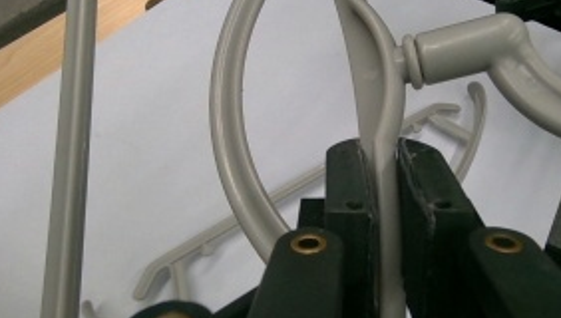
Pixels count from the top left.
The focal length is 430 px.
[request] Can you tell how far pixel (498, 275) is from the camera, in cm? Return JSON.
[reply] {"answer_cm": 6.0}
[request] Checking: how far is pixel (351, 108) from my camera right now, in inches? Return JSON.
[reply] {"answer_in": 17.5}
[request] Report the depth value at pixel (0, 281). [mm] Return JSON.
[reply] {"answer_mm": 348}
